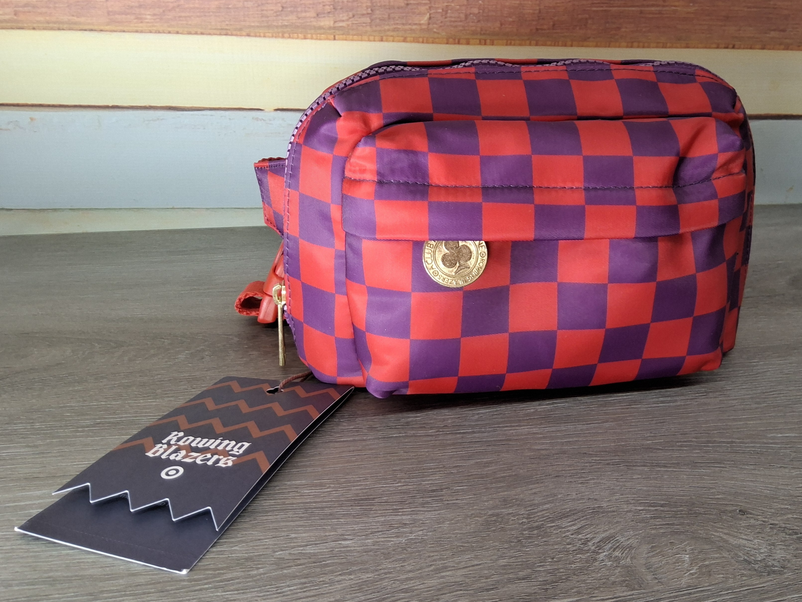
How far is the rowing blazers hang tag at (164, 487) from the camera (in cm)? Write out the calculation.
Opposite edges: (17, 529), (352, 387)
Real size ≈ 13.3 cm
Size in pixels = sqrt((352 - 17)^2 + (529 - 387)^2) = 364 px
Focal length ≈ 580 px
Distance = focal length * real size / size in pixels = 580 * 13.3 / 364 = 21.2 cm
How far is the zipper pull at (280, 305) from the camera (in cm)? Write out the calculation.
Opposite edges: (278, 283), (283, 366)
Real size ≈ 3.7 cm
Size in pixels = sqrt((283 - 278)^2 + (366 - 283)^2) = 83 px
Distance = focal length * real size / size in pixels = 580 * 3.7 / 83 = 25.9 cm
